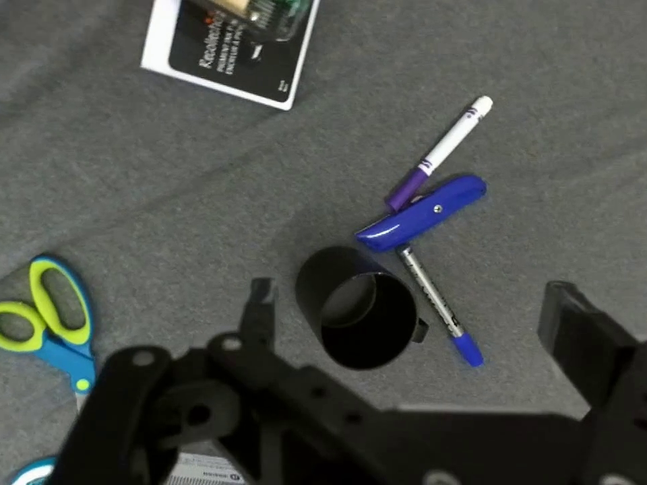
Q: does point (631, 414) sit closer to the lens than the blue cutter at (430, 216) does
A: yes
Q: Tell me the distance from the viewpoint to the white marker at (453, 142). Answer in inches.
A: I'd say 18.7 in.
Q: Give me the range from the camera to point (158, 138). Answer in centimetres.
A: That's 41.3 cm.
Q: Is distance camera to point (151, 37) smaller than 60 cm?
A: yes
